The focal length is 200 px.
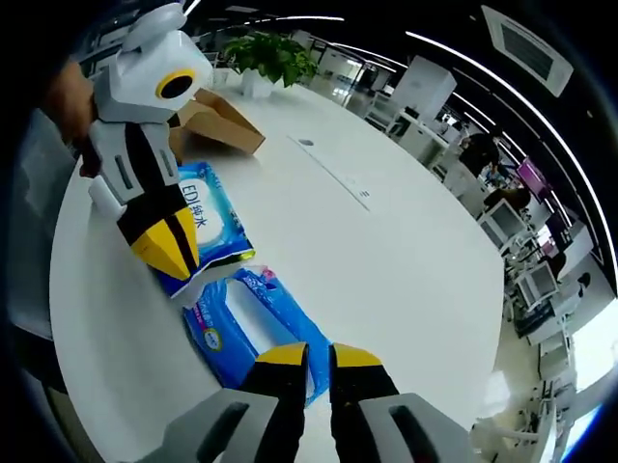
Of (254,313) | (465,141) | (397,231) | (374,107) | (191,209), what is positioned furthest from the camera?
(374,107)

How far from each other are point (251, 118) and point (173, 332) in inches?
22.22

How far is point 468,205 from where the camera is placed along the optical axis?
217.3cm

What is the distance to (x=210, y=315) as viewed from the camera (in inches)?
5.12

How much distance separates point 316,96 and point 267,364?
50.11 inches

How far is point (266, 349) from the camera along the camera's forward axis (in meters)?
0.13

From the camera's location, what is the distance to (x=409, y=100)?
3876 mm

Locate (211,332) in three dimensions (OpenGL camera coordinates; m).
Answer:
(-0.076, -0.061, -0.124)

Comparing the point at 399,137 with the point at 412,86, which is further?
the point at 412,86

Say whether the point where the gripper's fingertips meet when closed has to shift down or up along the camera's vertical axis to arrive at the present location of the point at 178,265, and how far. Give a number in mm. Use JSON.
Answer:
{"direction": "up", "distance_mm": 43}

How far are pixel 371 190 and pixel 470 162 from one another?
7.846ft

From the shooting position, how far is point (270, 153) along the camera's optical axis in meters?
0.39

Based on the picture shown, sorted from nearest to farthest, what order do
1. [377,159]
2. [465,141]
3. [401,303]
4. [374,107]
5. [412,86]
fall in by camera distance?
[401,303]
[377,159]
[465,141]
[374,107]
[412,86]

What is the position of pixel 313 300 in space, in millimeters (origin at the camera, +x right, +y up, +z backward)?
(-5, -61, -232)

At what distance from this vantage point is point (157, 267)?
0.352 feet

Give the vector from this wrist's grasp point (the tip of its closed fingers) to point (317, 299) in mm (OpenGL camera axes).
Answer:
(-12, -5, -107)

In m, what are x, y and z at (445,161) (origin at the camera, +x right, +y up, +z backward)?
(1.793, 1.212, -2.277)

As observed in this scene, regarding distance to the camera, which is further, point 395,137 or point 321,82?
point 321,82

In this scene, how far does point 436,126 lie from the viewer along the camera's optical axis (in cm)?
382.8

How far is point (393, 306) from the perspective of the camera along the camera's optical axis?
26.7 centimetres

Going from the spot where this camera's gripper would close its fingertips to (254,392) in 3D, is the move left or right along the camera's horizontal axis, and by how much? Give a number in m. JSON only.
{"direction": "left", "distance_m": 0.035}

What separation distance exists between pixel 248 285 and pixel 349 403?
119mm

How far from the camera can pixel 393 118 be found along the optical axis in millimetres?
2509

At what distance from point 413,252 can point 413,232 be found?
0.06 metres

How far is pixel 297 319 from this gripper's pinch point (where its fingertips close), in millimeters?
35

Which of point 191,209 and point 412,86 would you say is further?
point 412,86

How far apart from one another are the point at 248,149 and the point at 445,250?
0.47m
